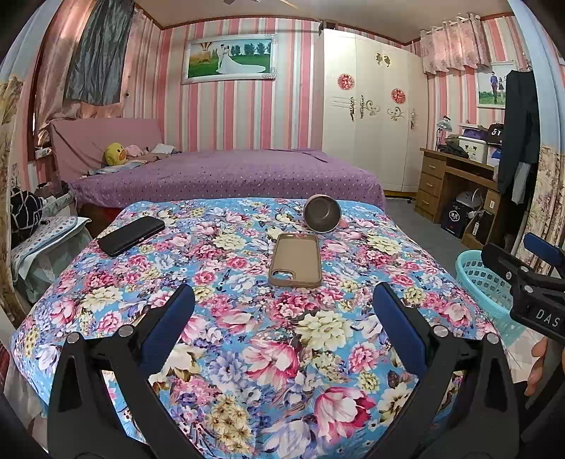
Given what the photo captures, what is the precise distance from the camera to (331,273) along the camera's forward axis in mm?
318

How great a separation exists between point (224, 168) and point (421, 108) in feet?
9.075

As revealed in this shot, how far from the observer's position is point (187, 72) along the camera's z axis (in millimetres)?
2318

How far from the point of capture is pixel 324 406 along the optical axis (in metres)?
0.135

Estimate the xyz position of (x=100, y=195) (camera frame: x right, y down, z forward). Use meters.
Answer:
(-1.129, -0.181, 1.002)

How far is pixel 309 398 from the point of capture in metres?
0.143

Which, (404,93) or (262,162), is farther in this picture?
(404,93)

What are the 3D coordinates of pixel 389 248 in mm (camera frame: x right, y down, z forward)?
(202, 44, 376)

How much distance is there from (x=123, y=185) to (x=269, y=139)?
221.3 cm

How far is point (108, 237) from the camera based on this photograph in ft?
1.138

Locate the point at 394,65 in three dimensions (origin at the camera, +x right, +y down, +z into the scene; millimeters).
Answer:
(1458, -2074, 1992)

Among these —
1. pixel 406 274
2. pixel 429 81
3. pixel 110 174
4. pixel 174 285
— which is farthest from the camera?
pixel 429 81

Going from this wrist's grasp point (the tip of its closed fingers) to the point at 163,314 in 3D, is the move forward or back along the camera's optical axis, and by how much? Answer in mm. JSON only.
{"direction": "back", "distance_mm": 55}

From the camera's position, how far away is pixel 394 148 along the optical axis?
2429 millimetres

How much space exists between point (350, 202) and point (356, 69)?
239.5cm

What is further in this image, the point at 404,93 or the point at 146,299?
the point at 404,93

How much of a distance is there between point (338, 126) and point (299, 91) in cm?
88.5

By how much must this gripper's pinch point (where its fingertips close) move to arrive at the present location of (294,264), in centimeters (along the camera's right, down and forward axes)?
(2.0, 2.7, 20.4)

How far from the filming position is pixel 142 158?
5.901 feet

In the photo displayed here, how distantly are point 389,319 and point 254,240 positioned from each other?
33.8 cm

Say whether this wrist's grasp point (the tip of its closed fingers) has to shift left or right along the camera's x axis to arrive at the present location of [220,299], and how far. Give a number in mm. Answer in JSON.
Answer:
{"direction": "left", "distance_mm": 78}

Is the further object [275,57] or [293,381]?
[275,57]

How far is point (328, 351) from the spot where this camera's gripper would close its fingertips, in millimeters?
120

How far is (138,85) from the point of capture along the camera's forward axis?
75.27 inches

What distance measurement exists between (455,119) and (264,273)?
2.962m

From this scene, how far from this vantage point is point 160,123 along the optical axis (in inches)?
101.57

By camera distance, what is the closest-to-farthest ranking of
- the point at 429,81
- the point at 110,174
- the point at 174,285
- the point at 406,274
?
the point at 174,285
the point at 406,274
the point at 110,174
the point at 429,81
